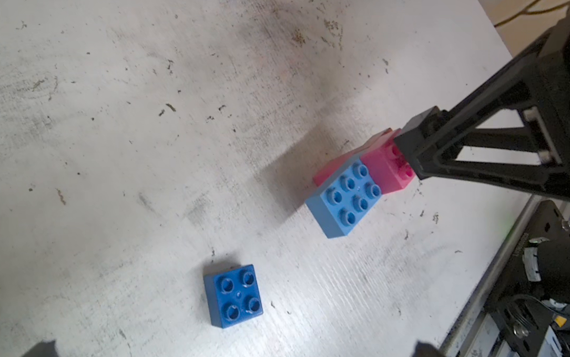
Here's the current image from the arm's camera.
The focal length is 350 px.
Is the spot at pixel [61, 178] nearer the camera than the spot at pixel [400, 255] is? yep
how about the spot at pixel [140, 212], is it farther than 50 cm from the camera nope
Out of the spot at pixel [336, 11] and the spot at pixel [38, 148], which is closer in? the spot at pixel [38, 148]
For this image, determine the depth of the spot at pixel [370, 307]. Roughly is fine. 32 cm
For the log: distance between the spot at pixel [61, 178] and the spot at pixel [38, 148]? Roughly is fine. 2 cm
